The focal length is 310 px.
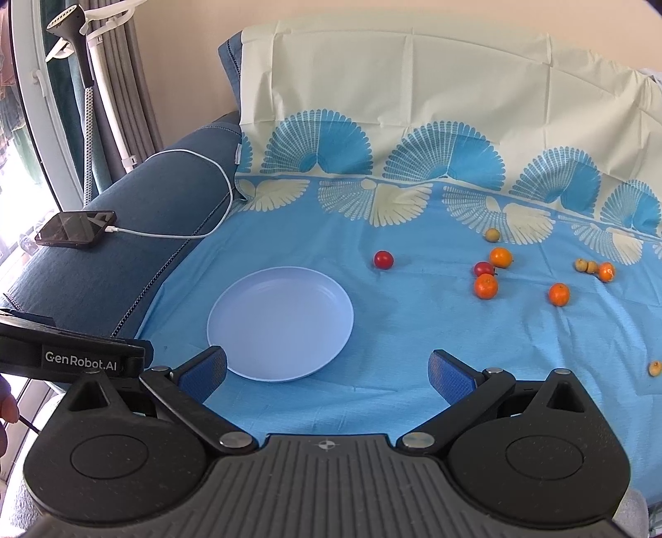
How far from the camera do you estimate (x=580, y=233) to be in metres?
0.509

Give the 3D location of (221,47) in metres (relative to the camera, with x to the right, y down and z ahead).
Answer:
(-0.269, -0.582, 0.587)

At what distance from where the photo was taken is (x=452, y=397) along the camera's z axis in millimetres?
104

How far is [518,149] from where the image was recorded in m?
0.524

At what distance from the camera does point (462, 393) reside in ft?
0.315

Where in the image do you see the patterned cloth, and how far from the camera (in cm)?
(414, 104), 55.6 cm

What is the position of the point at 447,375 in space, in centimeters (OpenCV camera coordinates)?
(4.6, 3.8, 11.0)

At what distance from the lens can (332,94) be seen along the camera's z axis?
584 mm

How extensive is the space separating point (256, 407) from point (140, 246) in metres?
0.298

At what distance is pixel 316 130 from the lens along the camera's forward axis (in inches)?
24.90

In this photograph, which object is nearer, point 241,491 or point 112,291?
point 241,491

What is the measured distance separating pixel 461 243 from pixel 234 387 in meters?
0.437

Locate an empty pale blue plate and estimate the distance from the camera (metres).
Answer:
(280, 324), 0.412 metres

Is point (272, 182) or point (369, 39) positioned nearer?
point (369, 39)

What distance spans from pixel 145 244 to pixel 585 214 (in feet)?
3.005

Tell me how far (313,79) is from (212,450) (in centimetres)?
69.7

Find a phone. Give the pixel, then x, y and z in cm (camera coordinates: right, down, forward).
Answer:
(75,229), at (-37.3, -7.3, 34.3)

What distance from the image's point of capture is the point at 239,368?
359 millimetres

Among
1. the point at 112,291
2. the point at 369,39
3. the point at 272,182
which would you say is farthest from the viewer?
the point at 272,182

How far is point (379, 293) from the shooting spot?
0.449 m
